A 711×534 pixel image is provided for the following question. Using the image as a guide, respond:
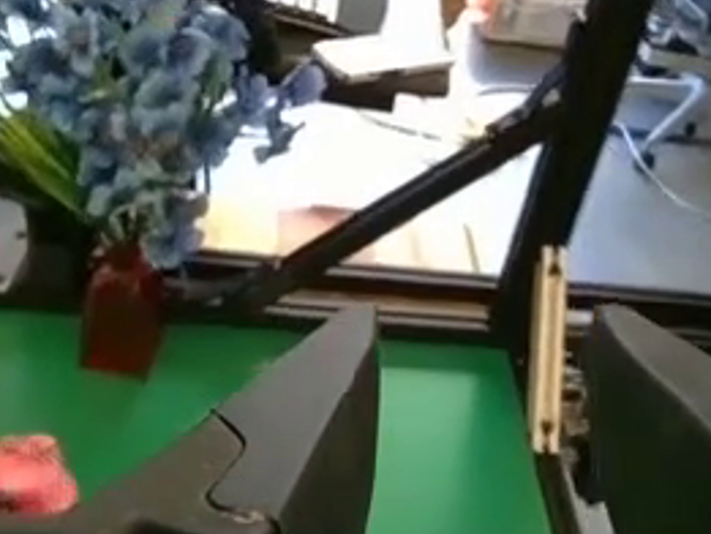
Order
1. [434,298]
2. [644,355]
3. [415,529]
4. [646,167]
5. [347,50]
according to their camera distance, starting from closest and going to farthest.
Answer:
[644,355]
[415,529]
[434,298]
[347,50]
[646,167]

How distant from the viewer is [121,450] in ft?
2.023

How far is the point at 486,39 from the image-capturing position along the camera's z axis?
3.429m

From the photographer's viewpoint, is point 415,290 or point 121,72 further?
point 415,290

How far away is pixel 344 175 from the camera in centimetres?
89.5

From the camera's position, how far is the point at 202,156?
491 mm

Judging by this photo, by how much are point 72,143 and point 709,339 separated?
0.562 meters

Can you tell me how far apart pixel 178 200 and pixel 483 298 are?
34.8cm

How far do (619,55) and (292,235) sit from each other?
344 millimetres

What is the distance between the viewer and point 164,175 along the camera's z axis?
1.615 feet

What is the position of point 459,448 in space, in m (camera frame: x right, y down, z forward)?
(0.077, 0.132, 0.657)

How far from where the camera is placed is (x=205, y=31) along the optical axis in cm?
48.6

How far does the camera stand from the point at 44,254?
68.3 centimetres

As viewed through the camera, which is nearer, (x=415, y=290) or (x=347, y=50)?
(x=415, y=290)

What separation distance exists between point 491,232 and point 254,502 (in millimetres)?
794

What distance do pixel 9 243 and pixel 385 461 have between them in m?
0.349

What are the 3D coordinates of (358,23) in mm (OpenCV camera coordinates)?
(4, -277, 984)

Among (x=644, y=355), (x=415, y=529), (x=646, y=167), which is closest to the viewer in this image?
(x=644, y=355)

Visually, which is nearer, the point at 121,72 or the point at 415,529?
the point at 121,72

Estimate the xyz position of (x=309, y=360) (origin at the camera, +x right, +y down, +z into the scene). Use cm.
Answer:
(-0.4, 0.9, 8.8)

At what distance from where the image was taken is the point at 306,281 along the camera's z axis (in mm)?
709

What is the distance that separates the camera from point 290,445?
0.232ft

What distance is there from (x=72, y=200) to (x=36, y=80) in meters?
0.084
